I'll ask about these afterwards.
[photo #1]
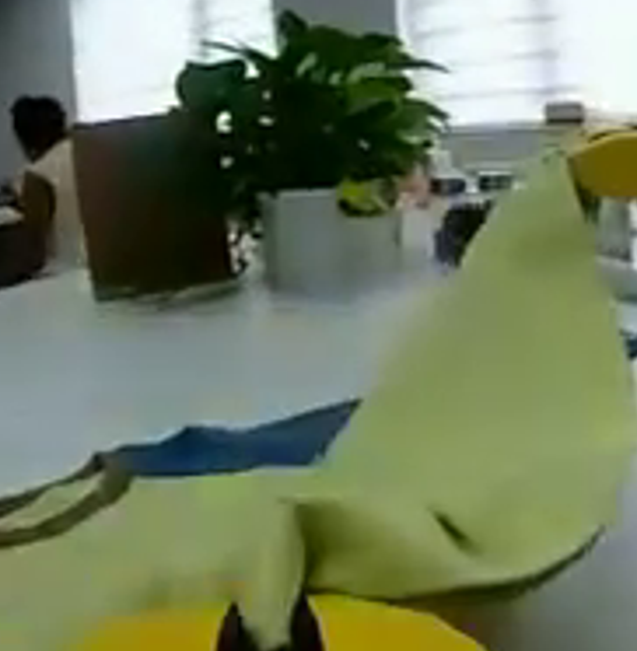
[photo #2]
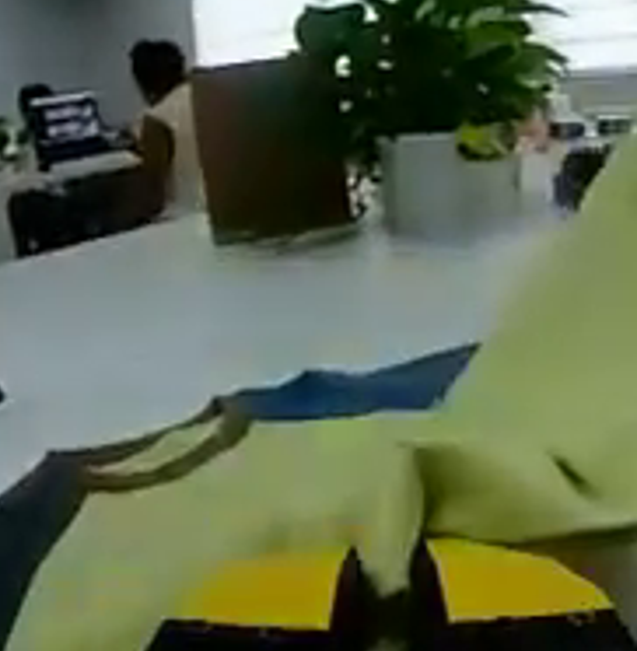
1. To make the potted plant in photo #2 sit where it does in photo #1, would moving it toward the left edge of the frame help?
yes
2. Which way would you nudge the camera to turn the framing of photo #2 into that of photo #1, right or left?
right
